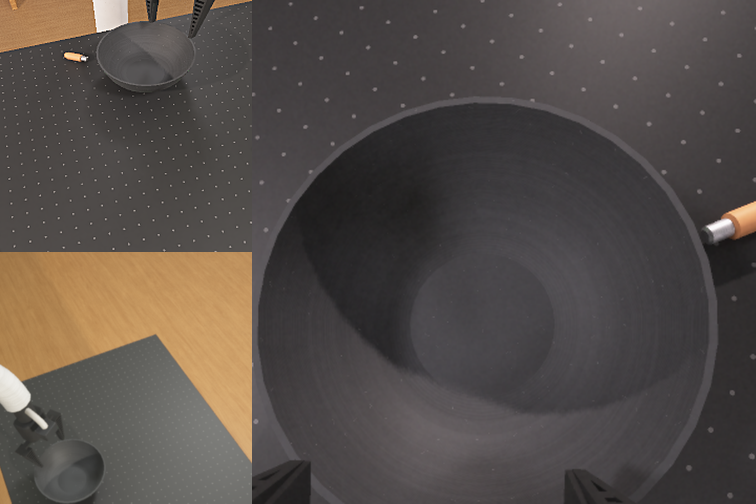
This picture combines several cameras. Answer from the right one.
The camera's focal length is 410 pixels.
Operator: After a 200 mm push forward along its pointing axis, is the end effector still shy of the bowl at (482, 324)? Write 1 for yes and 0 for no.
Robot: 0
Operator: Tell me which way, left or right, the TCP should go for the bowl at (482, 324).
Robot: right
